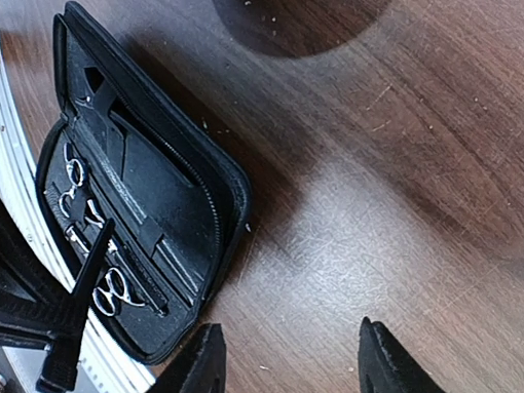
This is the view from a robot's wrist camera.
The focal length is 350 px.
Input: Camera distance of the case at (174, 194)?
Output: 19.0 cm, roughly.
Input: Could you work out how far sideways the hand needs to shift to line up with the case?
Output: It comes to 6.5 cm left.
